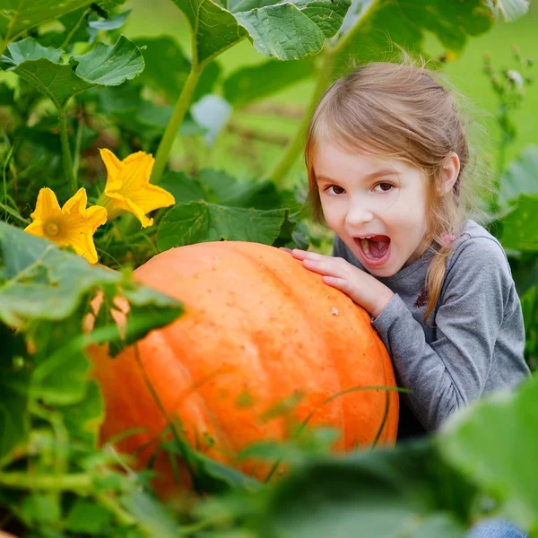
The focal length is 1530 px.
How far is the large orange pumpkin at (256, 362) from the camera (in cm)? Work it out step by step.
Endpoints: (88, 355), (390, 357)
Physical span ≈ 26.0 cm
Span in the image = √((390 − 88)² + (357 − 355)²) = 302 px
Distance from the camera = focal length × physical span / span in the image = 1530 × 26.0 / 302 = 131.7 cm
